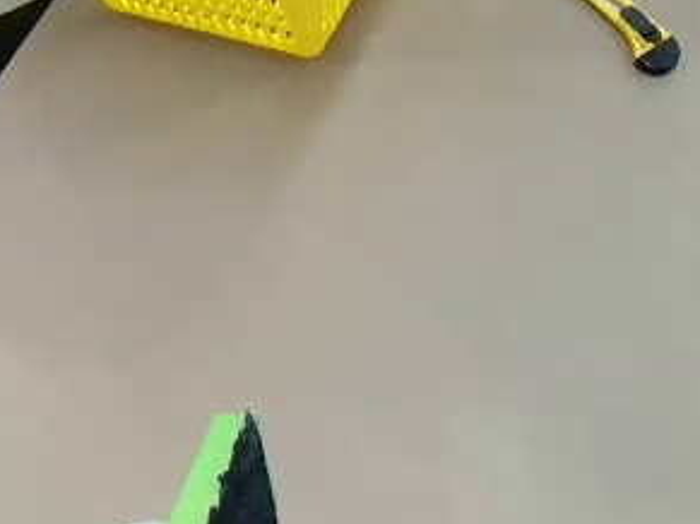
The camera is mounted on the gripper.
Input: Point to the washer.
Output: not in view
Input: Estimate depth: point [66, 171]. [m]
Output: 0.599
Input: Tell me how far into the scene point [352, 275] sits, measured from the camera. [m]
Output: 0.541
